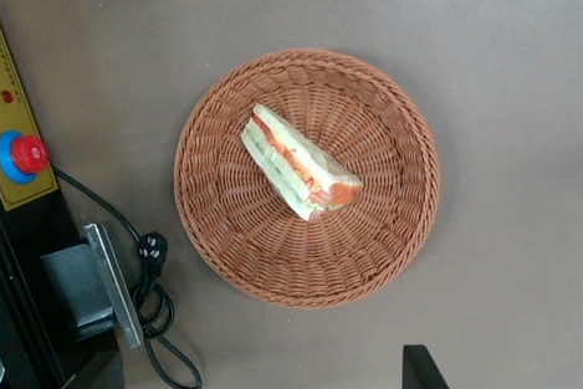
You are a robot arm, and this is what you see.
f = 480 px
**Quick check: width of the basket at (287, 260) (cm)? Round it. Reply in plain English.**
The estimated width of the basket at (287, 260) is 29 cm.

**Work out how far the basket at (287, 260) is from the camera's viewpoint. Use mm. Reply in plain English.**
From where the picture was taken, the basket at (287, 260) is about 591 mm away.

